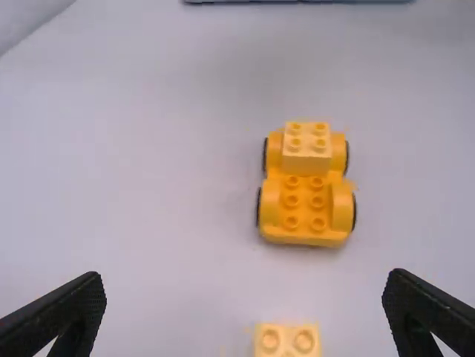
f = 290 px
**Estimate the straight-line distance from the gripper tips to the paler yellow block at x=306, y=152. (Unit: mm) Leave out the unit.**
115

